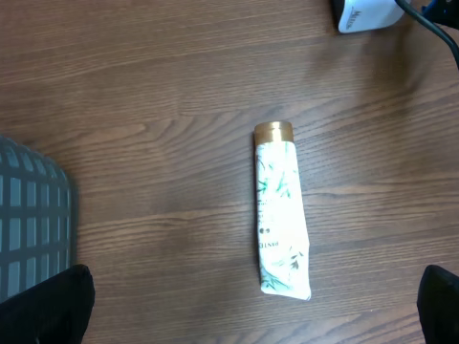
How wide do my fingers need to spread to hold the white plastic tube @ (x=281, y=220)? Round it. 5 cm
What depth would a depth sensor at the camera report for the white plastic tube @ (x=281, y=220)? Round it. 36 cm
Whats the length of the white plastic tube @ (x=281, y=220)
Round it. 20 cm
